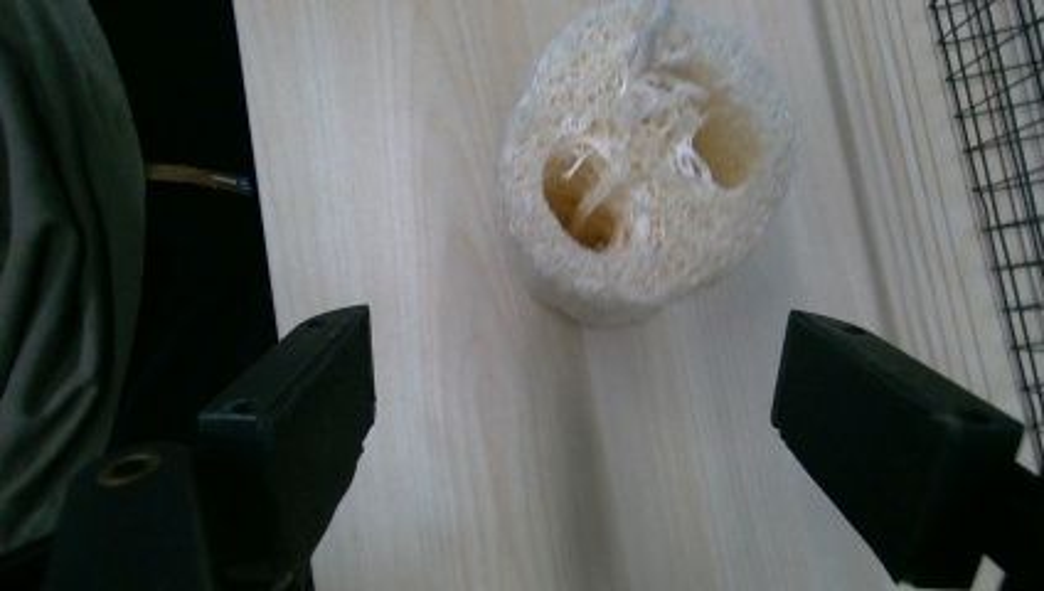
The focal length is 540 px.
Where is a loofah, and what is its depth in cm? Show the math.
Location: (646, 158)
Endpoints: (517, 106), (762, 228)
Apparent size = sqrt((762 - 517)**2 + (228 - 106)**2) = 274 px
Real size ~ 5.3 cm
Distance from the camera = focal length * real size / apparent size = 540 * 5.3 / 274 = 10.4 cm
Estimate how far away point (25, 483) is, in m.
0.250
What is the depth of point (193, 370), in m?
0.284
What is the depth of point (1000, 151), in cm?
18.1
